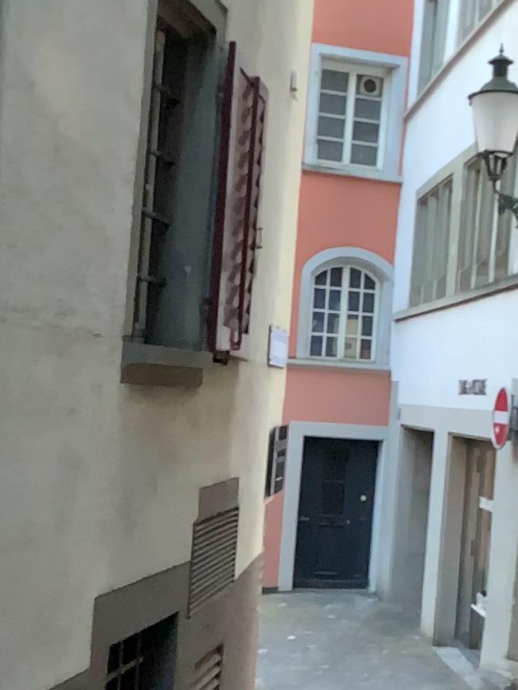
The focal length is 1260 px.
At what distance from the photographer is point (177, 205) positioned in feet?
15.8

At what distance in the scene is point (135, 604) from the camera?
4511 millimetres

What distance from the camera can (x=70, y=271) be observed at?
11.9 ft

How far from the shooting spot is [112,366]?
4.03 meters

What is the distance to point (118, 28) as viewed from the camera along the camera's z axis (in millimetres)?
3914
